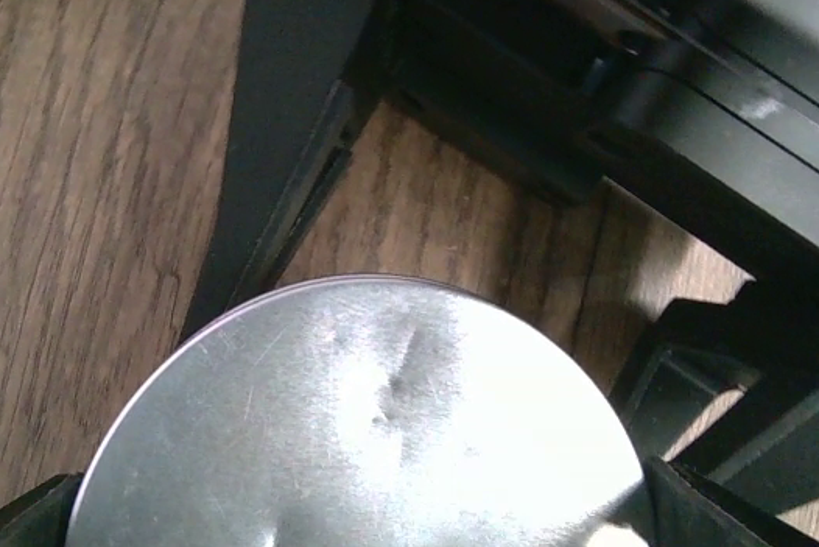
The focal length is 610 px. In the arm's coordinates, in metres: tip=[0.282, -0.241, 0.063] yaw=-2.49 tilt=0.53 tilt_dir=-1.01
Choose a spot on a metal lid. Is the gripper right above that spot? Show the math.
Metal lid: pixel (358, 480)
Spot straight below the gripper: (368, 506)
Error right in the picture ≈ -0.002 m
Error up in the picture ≈ 0.006 m
Picture right, in the arm's axes = (cos(yaw), sin(yaw)) = (cos(-2.49), sin(-2.49)) = (-0.795, -0.606)
Picture up, in the arm's axes = (-sin(yaw), cos(yaw)) = (0.606, -0.795)
Move = error right × picture right + error up × picture up = -0.002 × (-0.795, -0.606) + 0.006 × (0.606, -0.795) = (0.005, -0.004) m
Goal = tip + move = (0.282, -0.241) + (0.005, -0.004) = (0.287, -0.245) m
Distance to move = √(0.005² + (-0.004)²) = 0.006 m
Lined up (within 0.02 m)? 0.006 < 0.02, so yes
